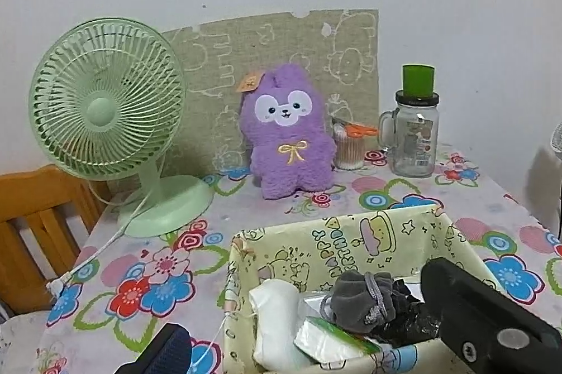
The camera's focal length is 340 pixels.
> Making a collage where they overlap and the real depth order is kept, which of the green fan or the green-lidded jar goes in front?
The green fan.
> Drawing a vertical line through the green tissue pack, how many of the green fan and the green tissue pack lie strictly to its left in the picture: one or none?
One.
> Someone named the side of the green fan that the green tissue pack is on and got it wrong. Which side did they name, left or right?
Left.
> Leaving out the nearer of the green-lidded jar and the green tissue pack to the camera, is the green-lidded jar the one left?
Yes.
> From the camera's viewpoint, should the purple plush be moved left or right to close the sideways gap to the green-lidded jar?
Right.
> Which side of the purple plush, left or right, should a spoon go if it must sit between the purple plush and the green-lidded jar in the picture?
Right.
